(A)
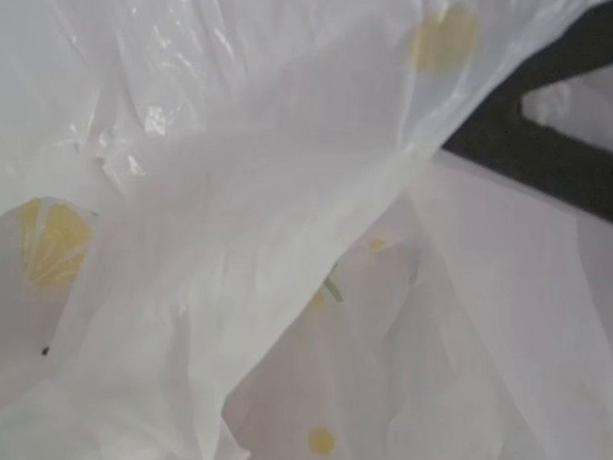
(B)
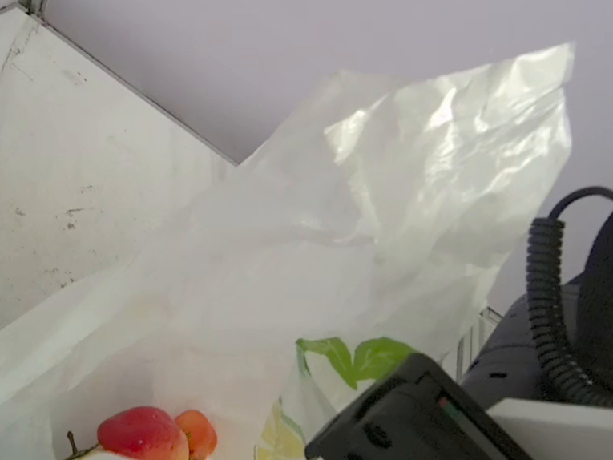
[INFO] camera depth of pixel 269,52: 0.731 m
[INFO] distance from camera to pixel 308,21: 0.700 m
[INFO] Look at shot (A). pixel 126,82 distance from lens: 0.128 m
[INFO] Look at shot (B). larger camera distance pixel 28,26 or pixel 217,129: Pixel 217,129
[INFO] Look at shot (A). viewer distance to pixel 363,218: 0.120 m
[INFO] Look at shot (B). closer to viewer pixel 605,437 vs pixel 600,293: Pixel 605,437
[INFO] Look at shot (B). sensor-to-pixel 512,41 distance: 0.673 m
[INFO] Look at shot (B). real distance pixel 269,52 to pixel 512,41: 0.278 m
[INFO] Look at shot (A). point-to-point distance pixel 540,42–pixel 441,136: 0.021 m
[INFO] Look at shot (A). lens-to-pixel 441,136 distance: 0.112 m
